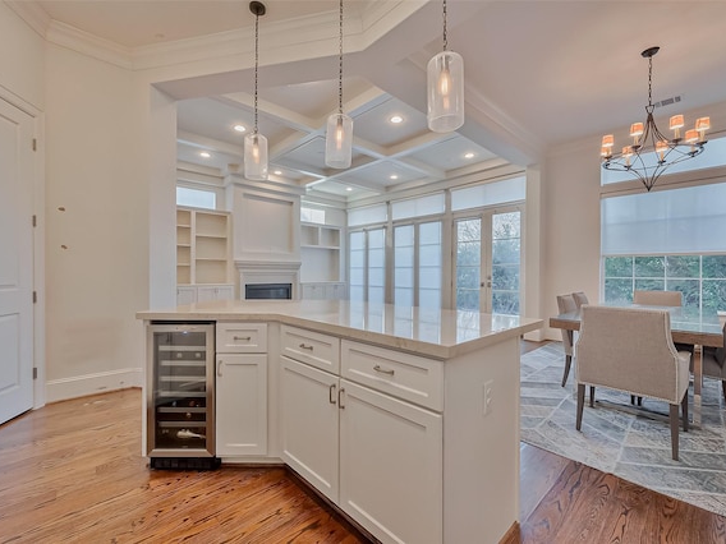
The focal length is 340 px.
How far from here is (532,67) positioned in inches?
128

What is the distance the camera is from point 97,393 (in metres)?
3.05

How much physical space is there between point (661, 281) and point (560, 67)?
3.09m

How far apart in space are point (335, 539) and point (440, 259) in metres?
5.89

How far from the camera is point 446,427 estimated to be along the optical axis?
3.75ft

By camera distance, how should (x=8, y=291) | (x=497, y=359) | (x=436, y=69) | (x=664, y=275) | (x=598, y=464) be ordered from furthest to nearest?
(x=664, y=275) → (x=8, y=291) → (x=598, y=464) → (x=436, y=69) → (x=497, y=359)

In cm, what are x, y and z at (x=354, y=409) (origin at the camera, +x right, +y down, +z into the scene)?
(-4, 58, 146)

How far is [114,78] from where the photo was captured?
10.3 ft

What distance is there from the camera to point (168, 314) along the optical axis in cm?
193

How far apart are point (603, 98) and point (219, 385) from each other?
187 inches

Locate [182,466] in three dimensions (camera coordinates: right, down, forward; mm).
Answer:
(-1050, 1132, 1986)

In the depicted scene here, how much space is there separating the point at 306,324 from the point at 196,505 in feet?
3.37

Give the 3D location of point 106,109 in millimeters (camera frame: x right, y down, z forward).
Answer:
(-2337, -1485, 3119)

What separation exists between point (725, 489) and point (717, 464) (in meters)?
0.29

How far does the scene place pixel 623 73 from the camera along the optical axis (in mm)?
3340

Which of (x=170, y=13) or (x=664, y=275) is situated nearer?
(x=170, y=13)

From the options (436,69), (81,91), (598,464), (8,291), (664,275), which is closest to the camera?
(436,69)

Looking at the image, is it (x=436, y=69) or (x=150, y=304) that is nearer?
(x=436, y=69)

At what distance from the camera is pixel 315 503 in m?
1.70

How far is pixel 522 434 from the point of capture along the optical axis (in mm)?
2412

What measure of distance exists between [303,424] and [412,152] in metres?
4.47

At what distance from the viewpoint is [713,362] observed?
2515mm

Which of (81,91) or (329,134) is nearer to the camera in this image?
(329,134)
